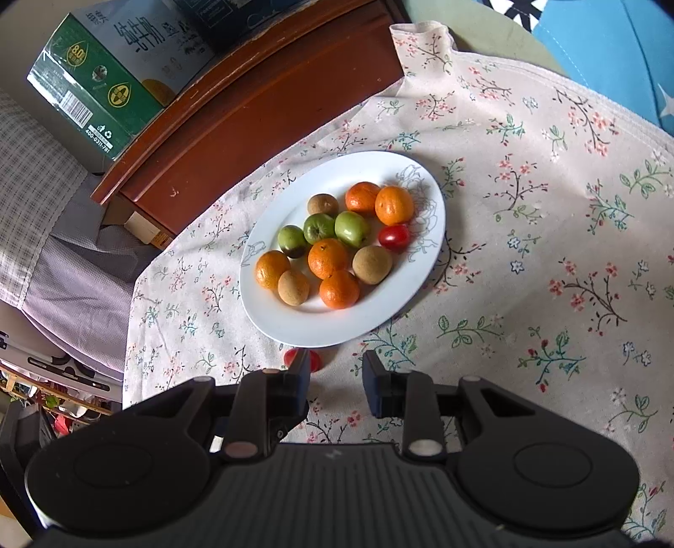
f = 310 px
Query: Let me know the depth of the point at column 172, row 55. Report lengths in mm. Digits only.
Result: 320
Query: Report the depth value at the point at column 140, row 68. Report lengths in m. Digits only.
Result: 0.252
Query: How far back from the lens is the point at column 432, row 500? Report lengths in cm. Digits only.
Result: 4.2
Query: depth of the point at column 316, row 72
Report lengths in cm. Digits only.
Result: 31.2
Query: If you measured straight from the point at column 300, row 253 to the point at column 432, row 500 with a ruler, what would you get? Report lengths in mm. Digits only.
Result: 248
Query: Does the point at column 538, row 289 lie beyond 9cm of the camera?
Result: Yes
